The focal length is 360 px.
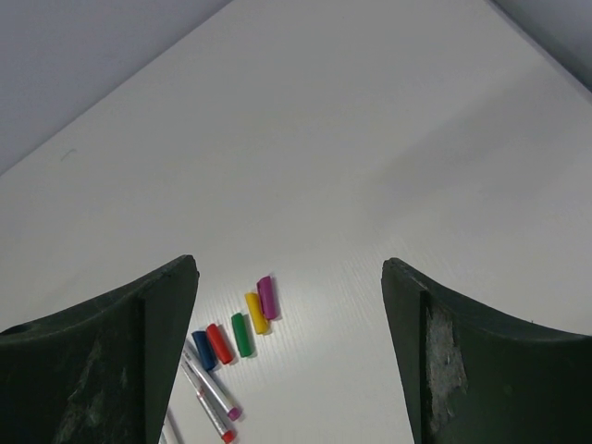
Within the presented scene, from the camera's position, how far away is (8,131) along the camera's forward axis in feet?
1.976

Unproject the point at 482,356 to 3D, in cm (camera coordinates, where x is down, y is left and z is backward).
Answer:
(2.5, -3.3, -6.7)

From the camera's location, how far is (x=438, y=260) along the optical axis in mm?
312

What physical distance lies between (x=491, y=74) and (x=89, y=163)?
562 mm

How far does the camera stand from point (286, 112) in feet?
1.424

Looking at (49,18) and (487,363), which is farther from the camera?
(49,18)

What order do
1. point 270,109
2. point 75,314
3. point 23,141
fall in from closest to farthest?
point 75,314, point 270,109, point 23,141

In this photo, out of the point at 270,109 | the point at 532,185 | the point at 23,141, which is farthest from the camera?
the point at 23,141

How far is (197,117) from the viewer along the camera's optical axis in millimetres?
495

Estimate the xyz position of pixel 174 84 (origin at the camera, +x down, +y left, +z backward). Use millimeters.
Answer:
(-201, 192, -539)

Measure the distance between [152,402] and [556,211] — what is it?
12.34 inches

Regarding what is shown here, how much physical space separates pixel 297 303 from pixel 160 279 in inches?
9.86

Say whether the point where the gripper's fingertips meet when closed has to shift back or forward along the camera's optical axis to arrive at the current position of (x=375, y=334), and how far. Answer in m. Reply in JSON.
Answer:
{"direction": "forward", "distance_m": 0.164}

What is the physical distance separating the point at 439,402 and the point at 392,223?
0.260m

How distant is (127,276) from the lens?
0.453 metres

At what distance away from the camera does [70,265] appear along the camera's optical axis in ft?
1.656

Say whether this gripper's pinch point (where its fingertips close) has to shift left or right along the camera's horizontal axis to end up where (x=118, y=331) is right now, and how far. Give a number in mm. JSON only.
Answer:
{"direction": "left", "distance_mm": 40}

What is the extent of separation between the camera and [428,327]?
9.4cm

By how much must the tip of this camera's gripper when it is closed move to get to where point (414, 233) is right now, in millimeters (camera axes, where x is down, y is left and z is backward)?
(-4, -104, -178)

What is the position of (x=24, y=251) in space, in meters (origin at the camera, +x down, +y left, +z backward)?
(0.049, 0.434, -0.560)

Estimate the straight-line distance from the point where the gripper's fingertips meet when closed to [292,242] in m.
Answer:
0.225

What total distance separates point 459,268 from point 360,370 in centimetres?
12.0

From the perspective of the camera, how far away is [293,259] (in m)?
0.368

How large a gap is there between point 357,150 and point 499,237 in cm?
15.8

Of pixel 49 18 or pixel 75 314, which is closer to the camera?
pixel 75 314

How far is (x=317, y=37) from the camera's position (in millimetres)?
453

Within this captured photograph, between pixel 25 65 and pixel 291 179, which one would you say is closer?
pixel 291 179
